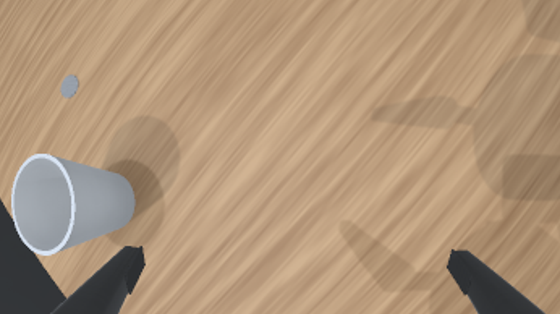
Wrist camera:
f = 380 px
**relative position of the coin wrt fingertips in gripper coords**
Left: 0.197 m, up: 0.026 m, forward: 0.225 m.

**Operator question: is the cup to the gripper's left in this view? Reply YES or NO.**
YES.

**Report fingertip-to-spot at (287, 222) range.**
~0.150 m.

